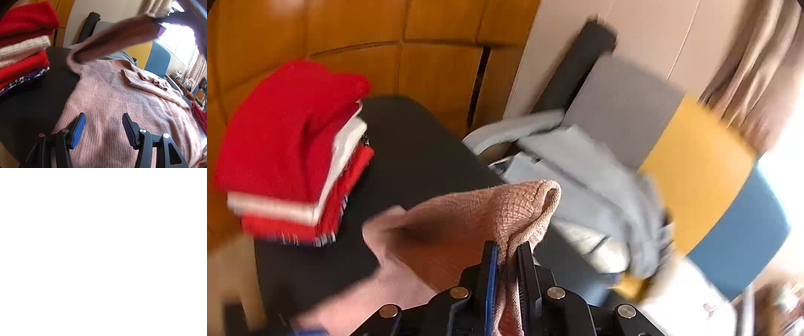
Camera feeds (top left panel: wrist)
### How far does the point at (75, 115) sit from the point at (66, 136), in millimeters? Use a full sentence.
The vector from the point at (66, 136) to the point at (75, 115) has a length of 50 millimeters.

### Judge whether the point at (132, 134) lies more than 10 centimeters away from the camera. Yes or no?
no

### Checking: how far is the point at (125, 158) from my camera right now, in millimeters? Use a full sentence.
Relative to the camera, the point at (125, 158) sits at a depth of 73 millimeters.

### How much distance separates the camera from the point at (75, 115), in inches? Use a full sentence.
In this image, the depth of the point at (75, 115) is roughly 4.5 inches.

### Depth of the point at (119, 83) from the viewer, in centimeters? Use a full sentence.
From the viewpoint of this photo, the point at (119, 83) is 24.6 centimeters away.

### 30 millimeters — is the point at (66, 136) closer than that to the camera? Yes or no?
no

